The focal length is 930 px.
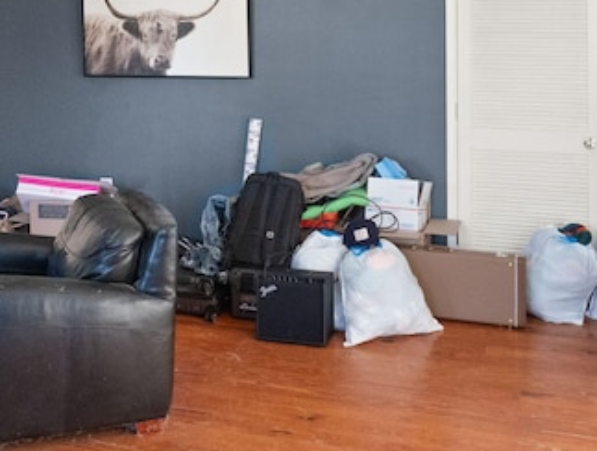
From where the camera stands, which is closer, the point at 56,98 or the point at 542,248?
the point at 542,248

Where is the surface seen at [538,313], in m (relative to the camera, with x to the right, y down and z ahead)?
(1.28, 0.47, 5.07)

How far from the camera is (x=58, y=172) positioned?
20.6ft

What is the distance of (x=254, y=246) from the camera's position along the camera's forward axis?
16.6 ft

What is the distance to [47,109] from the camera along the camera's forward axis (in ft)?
20.6

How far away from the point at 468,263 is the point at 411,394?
119 cm

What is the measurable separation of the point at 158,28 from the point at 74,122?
0.88 meters

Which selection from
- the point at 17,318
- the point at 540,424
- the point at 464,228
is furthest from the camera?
the point at 464,228

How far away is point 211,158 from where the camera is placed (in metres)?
5.93

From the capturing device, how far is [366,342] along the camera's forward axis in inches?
182

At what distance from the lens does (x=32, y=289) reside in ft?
10.1

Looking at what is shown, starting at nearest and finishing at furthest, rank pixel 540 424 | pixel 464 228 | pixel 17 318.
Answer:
pixel 17 318 → pixel 540 424 → pixel 464 228

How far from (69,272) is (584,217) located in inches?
121

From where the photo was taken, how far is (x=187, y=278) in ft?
16.7

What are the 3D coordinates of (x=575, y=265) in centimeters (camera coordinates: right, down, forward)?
(144, 21, 494)

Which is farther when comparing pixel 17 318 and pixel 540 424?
pixel 540 424

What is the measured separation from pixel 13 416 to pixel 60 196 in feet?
10.2

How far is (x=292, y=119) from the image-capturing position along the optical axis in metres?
5.73

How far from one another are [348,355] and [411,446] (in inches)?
42.5

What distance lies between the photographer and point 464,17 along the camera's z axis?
17.6 ft

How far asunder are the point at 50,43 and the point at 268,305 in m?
2.74

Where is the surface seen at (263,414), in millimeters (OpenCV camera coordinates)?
(-139, 744, 3669)

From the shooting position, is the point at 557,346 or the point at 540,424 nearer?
the point at 540,424
